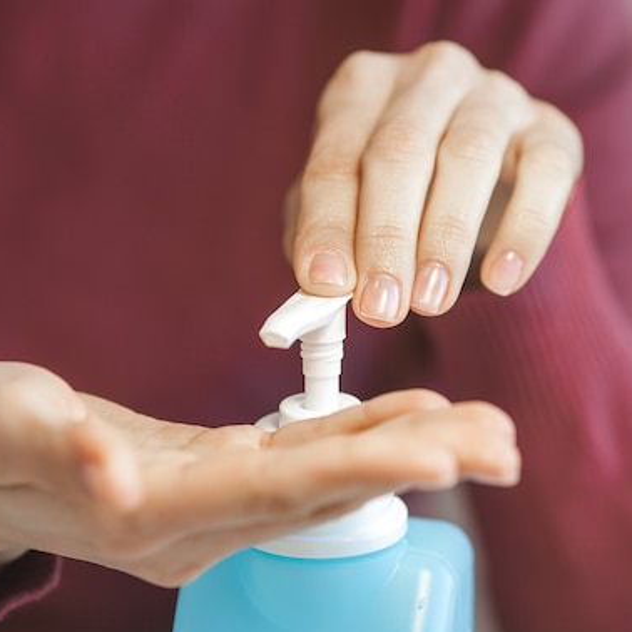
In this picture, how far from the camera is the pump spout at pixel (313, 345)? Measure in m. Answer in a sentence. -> From the lens, the pump spout at pixel (313, 345) is about 0.42 m away.
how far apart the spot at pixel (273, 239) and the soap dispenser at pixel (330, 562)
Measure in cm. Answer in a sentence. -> The spot at pixel (273, 239) and the soap dispenser at pixel (330, 562) sit about 23 cm from each other.
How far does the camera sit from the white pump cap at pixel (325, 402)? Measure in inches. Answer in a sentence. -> The camera is separated from the white pump cap at pixel (325, 402) by 16 in.
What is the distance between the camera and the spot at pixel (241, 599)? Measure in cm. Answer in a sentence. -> From where the picture was taken, the spot at pixel (241, 599) is about 43 cm away.
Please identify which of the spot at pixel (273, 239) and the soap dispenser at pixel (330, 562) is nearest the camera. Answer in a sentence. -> Weighing the spot at pixel (273, 239) against the soap dispenser at pixel (330, 562) for camera distance, the nearer is the soap dispenser at pixel (330, 562).
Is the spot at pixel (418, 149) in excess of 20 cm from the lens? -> yep
